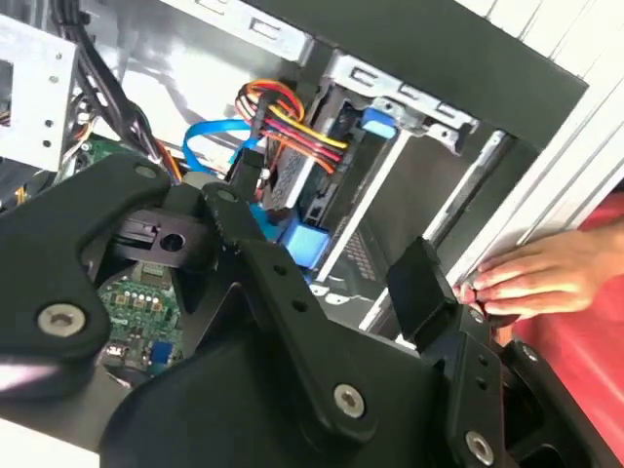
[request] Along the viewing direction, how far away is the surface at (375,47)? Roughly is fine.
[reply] 16 centimetres.
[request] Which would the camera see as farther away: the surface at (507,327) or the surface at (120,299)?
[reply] The surface at (507,327).
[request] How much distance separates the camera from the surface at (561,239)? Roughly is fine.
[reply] 44 centimetres.
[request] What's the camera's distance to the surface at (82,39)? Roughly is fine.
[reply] 19 centimetres.
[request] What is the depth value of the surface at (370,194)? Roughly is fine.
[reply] 22 centimetres.
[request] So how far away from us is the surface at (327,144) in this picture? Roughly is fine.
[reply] 20 centimetres.
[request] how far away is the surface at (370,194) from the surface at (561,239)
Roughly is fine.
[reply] 34 centimetres.
